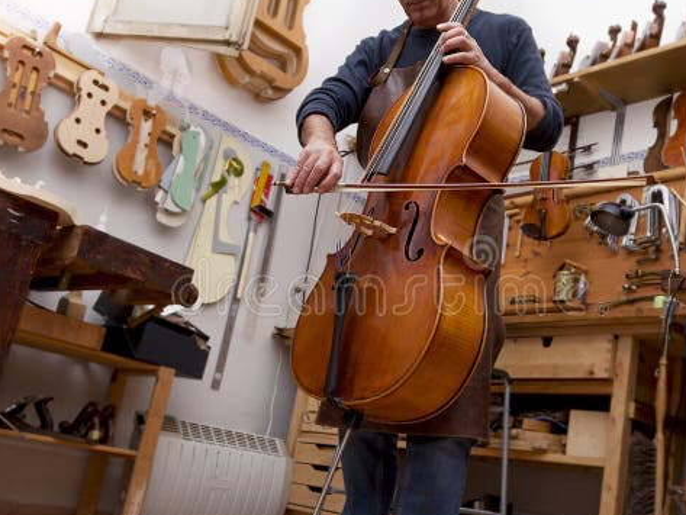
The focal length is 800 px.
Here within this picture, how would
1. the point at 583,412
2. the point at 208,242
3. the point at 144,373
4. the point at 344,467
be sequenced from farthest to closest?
1. the point at 208,242
2. the point at 144,373
3. the point at 583,412
4. the point at 344,467

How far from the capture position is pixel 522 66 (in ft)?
6.33

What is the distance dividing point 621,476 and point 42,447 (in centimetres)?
210

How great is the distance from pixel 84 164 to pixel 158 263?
45.1 inches

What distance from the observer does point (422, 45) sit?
6.52 feet

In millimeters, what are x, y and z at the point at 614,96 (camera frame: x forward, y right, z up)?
(3615, 1238, 735)

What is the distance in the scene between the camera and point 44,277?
269cm

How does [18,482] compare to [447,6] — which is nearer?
[447,6]

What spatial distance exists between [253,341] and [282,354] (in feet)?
0.60

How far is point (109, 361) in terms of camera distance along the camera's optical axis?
3045 millimetres

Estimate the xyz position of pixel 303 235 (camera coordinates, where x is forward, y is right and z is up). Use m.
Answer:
(4.10, -0.20, 0.11)

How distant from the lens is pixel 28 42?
10.1ft

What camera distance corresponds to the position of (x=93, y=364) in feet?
10.6

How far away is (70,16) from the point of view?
3.37 m

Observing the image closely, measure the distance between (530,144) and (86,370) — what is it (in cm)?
210

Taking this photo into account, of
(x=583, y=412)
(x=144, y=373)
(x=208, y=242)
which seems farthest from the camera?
(x=208, y=242)

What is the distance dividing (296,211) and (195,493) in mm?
1586

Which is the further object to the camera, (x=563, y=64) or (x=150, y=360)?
(x=563, y=64)

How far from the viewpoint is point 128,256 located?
7.31ft

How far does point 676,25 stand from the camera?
11.8 ft

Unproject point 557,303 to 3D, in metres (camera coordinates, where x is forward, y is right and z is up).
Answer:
(2.94, 0.80, -0.17)

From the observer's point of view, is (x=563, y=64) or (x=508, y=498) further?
(x=563, y=64)

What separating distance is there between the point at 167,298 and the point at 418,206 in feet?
3.72
